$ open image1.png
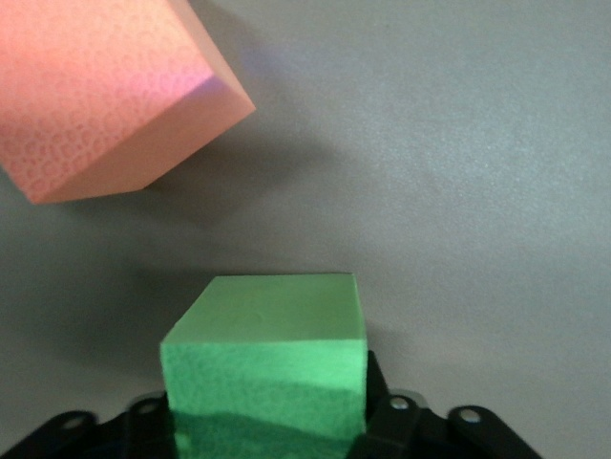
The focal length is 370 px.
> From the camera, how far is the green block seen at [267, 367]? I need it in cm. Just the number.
9.9
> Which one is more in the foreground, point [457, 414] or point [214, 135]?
point [457, 414]
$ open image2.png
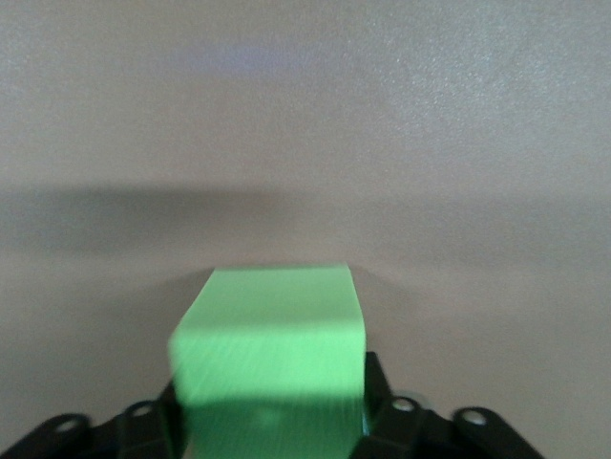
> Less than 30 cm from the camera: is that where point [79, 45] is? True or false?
true
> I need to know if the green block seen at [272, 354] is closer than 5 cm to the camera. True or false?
false
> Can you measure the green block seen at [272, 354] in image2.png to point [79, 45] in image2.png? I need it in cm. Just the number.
14.9
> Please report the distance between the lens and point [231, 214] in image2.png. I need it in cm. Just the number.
17.0
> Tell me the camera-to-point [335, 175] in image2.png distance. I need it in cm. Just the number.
16.6
